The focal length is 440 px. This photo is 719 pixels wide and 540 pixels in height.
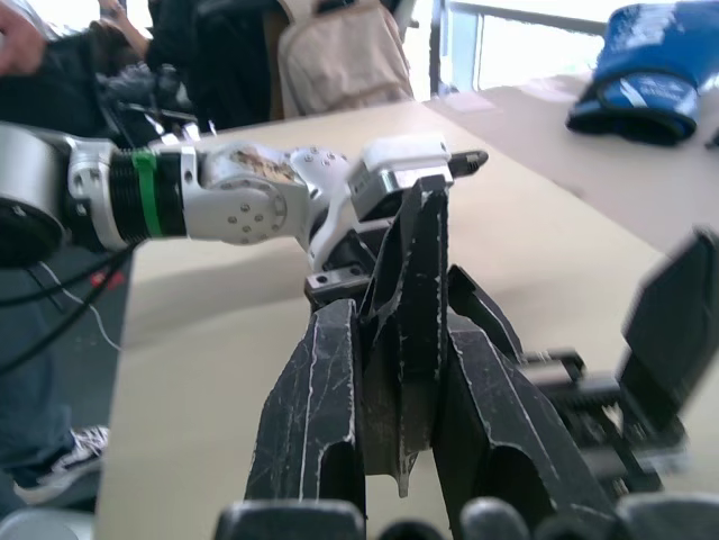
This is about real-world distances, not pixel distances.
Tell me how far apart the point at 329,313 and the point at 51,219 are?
245 millimetres

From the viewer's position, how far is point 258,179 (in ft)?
0.894

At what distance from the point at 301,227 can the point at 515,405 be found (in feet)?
0.815

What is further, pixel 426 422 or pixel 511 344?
pixel 511 344

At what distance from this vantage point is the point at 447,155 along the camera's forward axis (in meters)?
0.213

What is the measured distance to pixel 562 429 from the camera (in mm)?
61

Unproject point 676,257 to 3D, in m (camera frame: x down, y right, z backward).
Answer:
(-0.002, 0.089, -0.126)

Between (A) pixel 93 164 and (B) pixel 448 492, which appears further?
(A) pixel 93 164

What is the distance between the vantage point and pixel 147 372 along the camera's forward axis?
0.885ft

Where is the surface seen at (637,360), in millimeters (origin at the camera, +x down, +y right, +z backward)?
(33, 93, -151)

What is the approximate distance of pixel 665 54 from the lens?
0.537 meters

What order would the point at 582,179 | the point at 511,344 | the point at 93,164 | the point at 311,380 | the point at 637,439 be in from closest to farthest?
the point at 311,380
the point at 637,439
the point at 511,344
the point at 93,164
the point at 582,179

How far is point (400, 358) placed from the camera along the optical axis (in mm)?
70

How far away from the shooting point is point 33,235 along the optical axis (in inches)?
9.73

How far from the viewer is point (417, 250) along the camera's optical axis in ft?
0.226

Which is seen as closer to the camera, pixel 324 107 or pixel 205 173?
pixel 205 173

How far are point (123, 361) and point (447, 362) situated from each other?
0.267 m

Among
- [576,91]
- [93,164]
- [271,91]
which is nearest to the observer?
[93,164]

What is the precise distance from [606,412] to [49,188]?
0.997 ft

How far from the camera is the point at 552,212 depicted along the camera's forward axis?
1.298 feet

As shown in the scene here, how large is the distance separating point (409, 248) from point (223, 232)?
240mm

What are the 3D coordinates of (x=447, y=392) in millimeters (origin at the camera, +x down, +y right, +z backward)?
(21, 13, -71)

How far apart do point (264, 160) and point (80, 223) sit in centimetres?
12.0
